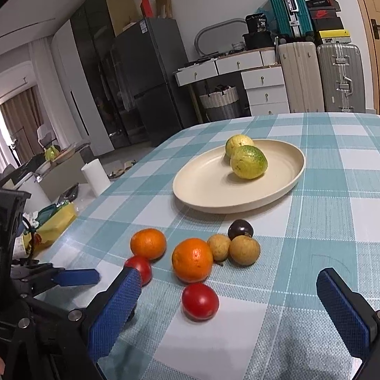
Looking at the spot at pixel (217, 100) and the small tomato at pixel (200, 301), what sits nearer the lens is the small tomato at pixel (200, 301).
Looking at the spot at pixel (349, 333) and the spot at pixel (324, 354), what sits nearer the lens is the spot at pixel (349, 333).
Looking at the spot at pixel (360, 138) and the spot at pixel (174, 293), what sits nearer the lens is the spot at pixel (174, 293).
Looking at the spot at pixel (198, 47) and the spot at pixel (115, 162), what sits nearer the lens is the spot at pixel (198, 47).
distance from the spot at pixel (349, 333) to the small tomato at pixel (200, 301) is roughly 4.6 in
